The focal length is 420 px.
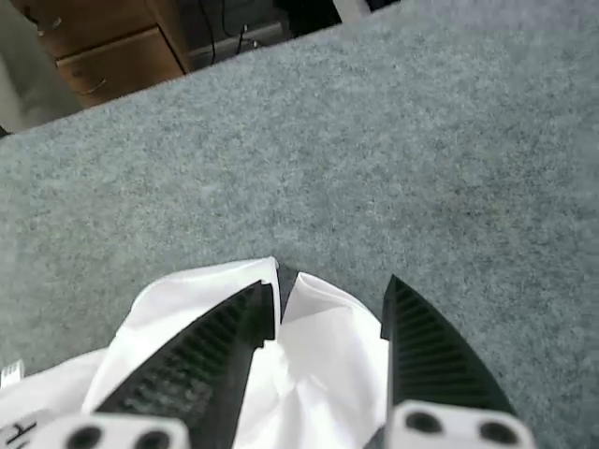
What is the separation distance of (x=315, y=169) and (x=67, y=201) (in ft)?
0.66

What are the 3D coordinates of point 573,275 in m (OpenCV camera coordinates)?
(0.167, 0.034, 0.256)

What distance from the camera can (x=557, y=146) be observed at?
0.28 meters

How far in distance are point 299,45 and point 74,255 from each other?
0.785ft

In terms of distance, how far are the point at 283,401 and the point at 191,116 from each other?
222 millimetres

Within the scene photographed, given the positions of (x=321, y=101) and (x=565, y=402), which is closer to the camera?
(x=565, y=402)

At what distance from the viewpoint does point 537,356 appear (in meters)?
0.25

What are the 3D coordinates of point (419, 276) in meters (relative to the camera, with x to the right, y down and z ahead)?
(0.080, 0.036, 0.272)

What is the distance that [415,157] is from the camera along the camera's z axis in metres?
0.29

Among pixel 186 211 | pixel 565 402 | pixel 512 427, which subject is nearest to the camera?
pixel 512 427

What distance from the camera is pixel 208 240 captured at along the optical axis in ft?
1.00

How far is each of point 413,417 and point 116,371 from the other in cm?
26.5

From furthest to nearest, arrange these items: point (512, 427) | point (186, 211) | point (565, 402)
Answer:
point (186, 211)
point (565, 402)
point (512, 427)

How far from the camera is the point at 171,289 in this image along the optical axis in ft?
0.99

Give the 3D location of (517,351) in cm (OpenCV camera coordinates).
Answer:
(13.1, 7.7, 25.0)

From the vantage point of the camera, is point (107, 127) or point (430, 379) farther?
point (107, 127)

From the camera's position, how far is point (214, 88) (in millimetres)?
342

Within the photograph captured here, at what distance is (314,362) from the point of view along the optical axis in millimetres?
269

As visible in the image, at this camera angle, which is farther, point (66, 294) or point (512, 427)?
point (66, 294)

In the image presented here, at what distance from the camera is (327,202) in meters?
0.30

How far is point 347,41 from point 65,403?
0.33m

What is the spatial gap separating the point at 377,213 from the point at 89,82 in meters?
0.88

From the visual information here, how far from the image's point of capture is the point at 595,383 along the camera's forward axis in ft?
0.78
